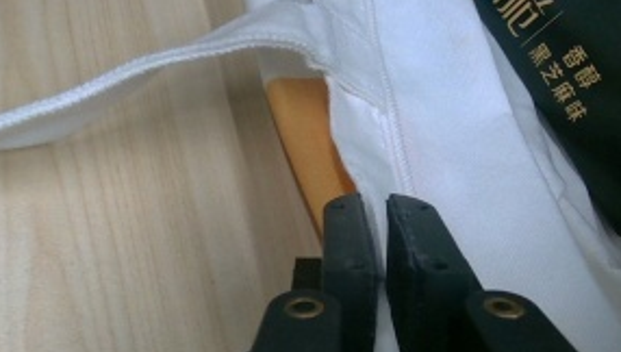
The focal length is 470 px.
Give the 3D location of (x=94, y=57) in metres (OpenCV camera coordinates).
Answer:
(-0.063, -0.034, 0.142)

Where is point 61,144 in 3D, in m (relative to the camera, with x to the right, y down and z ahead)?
(-0.067, -0.008, 0.131)

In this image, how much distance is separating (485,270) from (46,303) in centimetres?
10.9

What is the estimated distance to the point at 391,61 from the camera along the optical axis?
6.06 inches

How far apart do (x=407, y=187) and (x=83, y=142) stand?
0.089 m

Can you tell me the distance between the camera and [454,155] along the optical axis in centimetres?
14.2

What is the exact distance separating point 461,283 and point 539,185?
7.5cm

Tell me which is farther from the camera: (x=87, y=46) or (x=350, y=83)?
(x=87, y=46)

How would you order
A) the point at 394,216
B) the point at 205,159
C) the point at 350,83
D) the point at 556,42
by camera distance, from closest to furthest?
the point at 394,216
the point at 350,83
the point at 205,159
the point at 556,42

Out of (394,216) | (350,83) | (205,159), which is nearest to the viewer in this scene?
(394,216)

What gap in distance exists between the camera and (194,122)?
0.145 m

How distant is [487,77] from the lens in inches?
6.23

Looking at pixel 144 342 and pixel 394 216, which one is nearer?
pixel 394 216

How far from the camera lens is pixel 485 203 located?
0.420 ft

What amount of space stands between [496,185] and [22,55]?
13.8 cm

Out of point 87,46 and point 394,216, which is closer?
point 394,216

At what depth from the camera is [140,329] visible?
0.396ft

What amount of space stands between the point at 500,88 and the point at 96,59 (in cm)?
12.7

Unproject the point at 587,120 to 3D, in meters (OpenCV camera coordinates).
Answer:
(0.101, -0.020, 0.168)

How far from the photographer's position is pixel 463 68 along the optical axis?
15.9 centimetres

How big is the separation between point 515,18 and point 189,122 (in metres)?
0.125

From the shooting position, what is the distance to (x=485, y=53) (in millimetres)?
163

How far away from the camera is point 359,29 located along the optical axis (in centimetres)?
14.3
